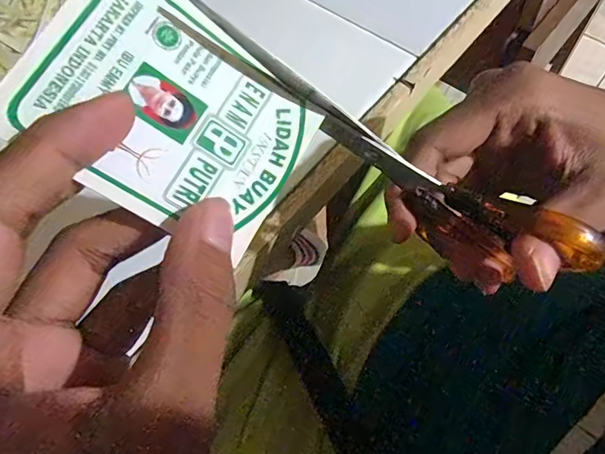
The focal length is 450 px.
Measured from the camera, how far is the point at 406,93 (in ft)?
0.822

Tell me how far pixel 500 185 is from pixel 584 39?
1324mm

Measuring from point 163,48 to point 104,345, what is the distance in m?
0.090

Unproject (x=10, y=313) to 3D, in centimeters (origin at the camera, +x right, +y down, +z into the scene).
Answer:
(-7.7, 2.3, 12.7)

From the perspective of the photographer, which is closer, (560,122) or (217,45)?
(217,45)

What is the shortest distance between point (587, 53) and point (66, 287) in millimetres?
1462

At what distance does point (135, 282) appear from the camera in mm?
151

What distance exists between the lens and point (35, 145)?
0.353ft

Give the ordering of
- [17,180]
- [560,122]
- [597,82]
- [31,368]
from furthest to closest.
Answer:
1. [597,82]
2. [560,122]
3. [31,368]
4. [17,180]

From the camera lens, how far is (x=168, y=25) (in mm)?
133

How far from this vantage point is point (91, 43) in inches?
4.95

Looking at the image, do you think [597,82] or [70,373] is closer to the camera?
[70,373]

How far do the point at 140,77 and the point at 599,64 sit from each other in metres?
1.426

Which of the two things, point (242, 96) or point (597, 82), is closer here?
point (242, 96)

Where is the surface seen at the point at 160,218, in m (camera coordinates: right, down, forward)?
(-0.041, -0.003, 0.134)

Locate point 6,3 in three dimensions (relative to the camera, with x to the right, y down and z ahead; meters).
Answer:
(-0.193, -0.147, 0.304)

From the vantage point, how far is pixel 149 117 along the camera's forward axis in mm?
133

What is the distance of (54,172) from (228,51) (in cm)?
6.3

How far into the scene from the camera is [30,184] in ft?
0.349

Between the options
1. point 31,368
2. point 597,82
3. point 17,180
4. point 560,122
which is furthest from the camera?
point 597,82

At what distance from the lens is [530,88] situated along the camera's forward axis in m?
0.170

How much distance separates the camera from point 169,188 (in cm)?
13.5

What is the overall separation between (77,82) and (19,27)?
0.215 m
